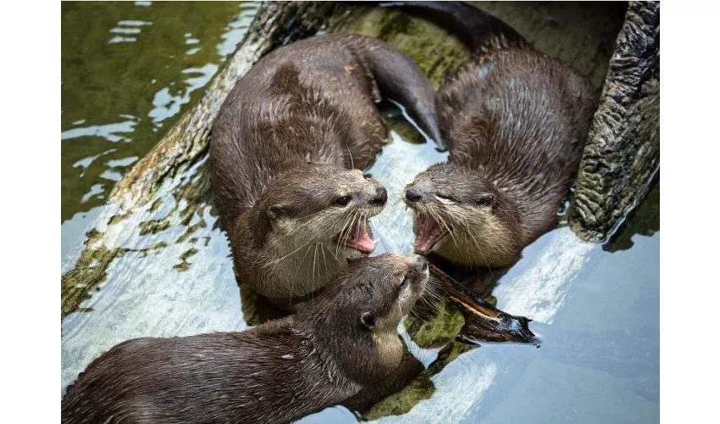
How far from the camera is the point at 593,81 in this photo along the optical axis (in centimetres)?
437

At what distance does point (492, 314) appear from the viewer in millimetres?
3357

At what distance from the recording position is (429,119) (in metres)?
4.20

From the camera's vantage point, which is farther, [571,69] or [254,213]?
[571,69]

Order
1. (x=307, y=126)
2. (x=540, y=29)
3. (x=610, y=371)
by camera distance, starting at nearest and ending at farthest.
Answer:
(x=610, y=371), (x=307, y=126), (x=540, y=29)

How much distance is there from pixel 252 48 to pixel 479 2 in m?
1.30

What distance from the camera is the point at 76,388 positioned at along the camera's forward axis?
2811 millimetres

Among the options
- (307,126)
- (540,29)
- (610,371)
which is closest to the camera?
(610,371)

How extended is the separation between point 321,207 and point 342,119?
0.93 metres

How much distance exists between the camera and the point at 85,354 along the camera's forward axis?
326 centimetres

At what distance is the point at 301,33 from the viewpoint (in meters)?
4.62

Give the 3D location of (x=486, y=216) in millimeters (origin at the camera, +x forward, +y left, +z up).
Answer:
(3531, -534, -20)

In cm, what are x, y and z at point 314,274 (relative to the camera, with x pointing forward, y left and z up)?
(342, 19, -25)

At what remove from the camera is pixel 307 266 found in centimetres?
339

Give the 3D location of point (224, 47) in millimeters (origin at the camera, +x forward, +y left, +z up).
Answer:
(4980, 808, 979)

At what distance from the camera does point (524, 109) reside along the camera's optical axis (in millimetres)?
3889

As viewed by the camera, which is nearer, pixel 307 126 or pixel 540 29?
pixel 307 126

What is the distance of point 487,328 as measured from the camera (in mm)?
3332

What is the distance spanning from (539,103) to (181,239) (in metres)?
1.76

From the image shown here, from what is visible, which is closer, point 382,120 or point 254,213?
point 254,213

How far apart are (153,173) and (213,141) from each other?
0.33 metres

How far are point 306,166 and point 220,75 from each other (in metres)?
1.18

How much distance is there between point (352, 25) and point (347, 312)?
7.32ft
